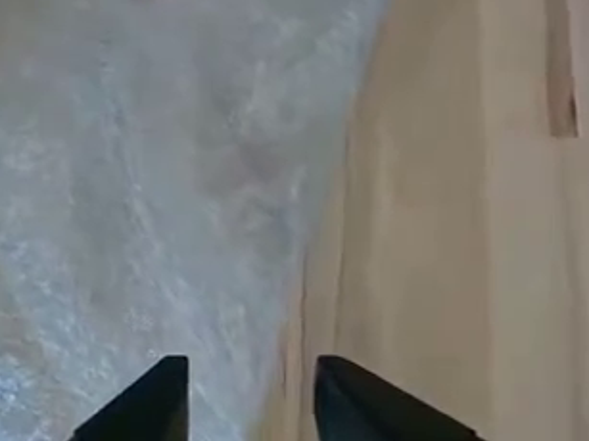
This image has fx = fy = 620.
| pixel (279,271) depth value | 29 centimetres |
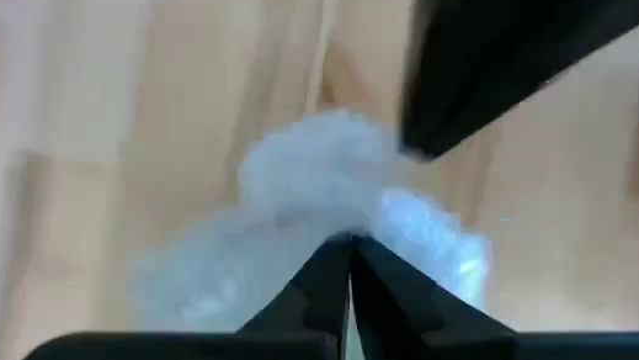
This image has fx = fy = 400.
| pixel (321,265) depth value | 8 centimetres |
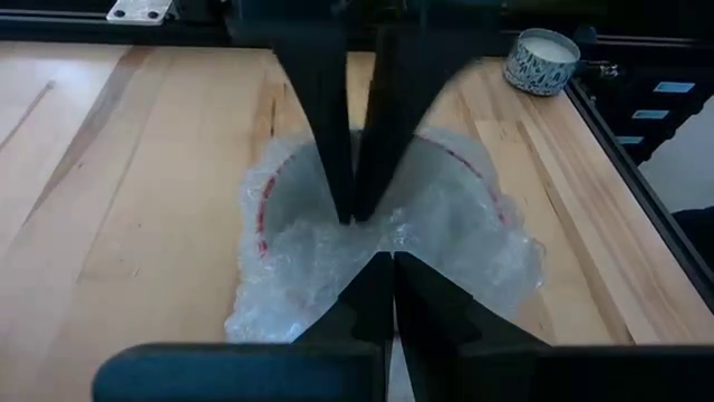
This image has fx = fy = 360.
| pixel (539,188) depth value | 27 centimetres |
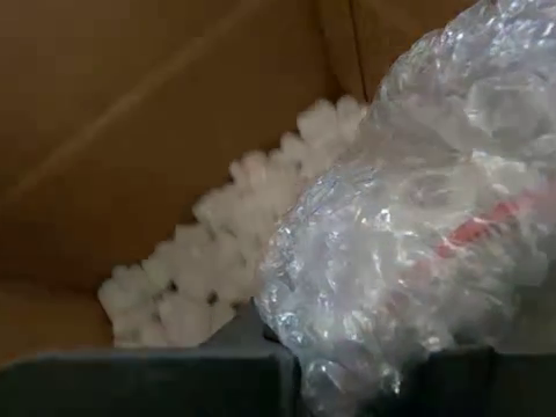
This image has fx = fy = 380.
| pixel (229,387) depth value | 4 centimetres |
